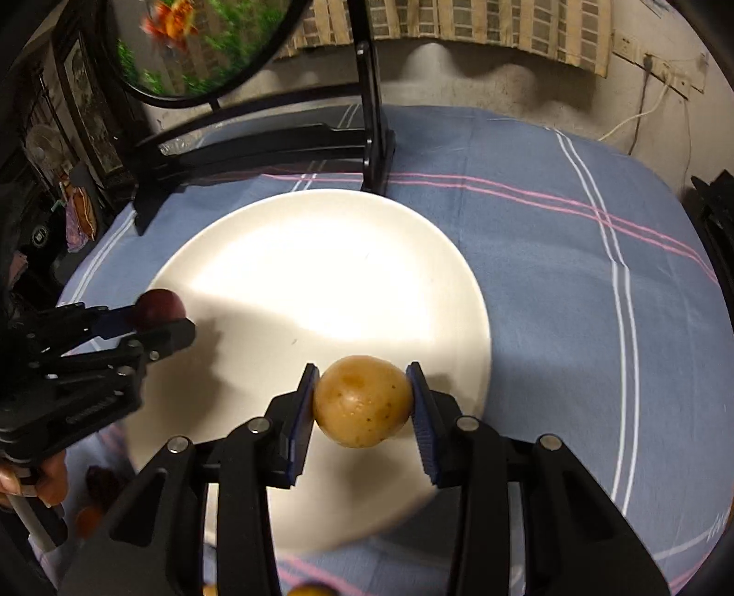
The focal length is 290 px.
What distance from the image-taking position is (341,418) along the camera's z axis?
9.0 cm

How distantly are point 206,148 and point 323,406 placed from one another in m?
0.343

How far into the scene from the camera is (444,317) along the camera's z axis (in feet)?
0.526

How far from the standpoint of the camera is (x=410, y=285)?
180 millimetres

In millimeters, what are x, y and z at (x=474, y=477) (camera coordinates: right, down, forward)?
(26, 42, 54)

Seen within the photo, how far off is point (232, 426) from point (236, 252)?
14.2 cm

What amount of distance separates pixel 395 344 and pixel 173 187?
418mm

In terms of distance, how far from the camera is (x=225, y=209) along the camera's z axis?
27.9cm

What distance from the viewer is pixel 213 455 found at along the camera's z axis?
0.065 meters

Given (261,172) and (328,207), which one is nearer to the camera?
(328,207)

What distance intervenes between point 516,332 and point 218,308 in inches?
8.48

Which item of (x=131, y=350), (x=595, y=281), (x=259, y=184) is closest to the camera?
(x=131, y=350)

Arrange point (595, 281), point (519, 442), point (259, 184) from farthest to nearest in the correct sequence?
point (259, 184) → point (595, 281) → point (519, 442)

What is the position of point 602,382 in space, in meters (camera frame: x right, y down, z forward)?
(0.150, 0.053, 0.129)

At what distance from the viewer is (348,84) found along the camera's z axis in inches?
7.82

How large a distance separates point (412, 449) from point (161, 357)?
0.142 m

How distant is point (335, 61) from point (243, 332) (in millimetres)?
902

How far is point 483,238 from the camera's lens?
203 millimetres

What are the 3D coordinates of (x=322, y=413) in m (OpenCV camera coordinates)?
(-0.016, 0.041, 0.095)

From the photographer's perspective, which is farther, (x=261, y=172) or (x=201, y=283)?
(x=261, y=172)

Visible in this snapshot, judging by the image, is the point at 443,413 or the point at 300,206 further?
the point at 300,206

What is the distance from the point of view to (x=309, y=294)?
0.198 m

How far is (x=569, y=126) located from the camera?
1.921 feet
